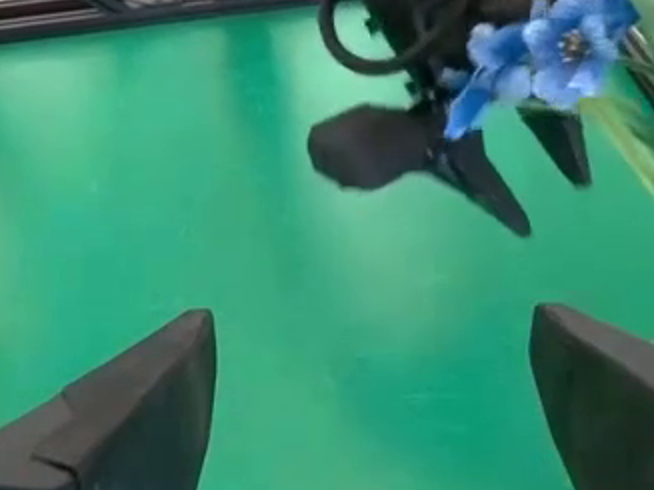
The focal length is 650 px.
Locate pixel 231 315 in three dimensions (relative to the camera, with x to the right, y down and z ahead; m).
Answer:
(-0.069, 0.050, 0.468)

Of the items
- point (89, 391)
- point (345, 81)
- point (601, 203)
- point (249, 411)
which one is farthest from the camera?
point (345, 81)

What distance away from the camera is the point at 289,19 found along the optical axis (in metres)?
0.736

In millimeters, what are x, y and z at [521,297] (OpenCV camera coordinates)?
(135, 36, 462)

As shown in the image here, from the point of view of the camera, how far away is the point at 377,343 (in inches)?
17.50

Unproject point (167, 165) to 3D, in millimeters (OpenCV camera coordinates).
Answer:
(-145, -73, 584)

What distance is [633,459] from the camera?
8.1 centimetres

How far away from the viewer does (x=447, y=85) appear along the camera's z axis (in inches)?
12.49

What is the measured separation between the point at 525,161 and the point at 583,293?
0.140 metres

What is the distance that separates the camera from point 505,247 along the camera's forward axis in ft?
1.615

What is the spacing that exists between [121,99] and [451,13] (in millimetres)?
445

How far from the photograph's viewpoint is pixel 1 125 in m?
0.644

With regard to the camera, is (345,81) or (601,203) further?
(345,81)

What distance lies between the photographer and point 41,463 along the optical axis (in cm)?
6.0

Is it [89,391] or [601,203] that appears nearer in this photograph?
[89,391]

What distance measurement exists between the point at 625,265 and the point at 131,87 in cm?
49.6

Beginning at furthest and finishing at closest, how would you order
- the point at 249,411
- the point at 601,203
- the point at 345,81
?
the point at 345,81 → the point at 601,203 → the point at 249,411

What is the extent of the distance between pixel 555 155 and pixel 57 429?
349mm

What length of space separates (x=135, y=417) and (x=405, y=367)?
373 millimetres

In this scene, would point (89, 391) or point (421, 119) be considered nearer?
point (89, 391)

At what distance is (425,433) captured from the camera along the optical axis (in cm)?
40.0

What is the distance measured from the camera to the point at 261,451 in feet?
1.307

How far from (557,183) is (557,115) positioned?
195mm
